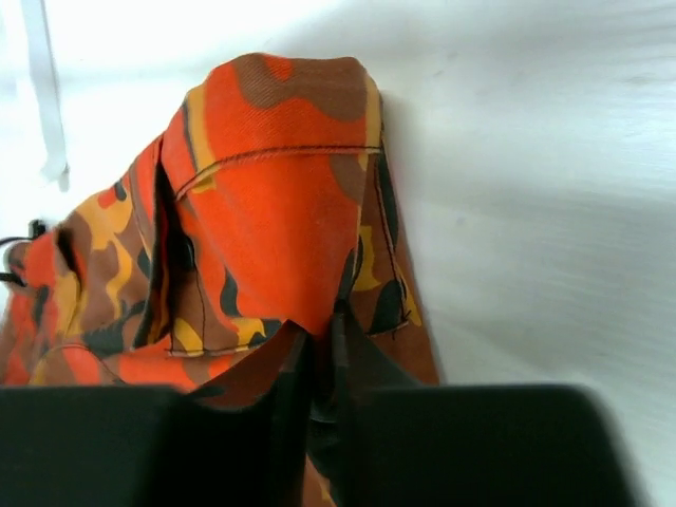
Prompt: How far is the point at (423,33) from where the picture was taken? Tell me briefly.
Response: The point at (423,33) sits about 0.150 meters away.

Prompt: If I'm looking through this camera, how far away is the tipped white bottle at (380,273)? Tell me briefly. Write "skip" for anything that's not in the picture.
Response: skip

Prompt: What is the depth value of the point at (547,78)? Tell me briefly.
Response: Close to 0.127 meters.

Prompt: Point to the cloth. Write "skip" for anything that's not in the picture.
Response: (285,211)

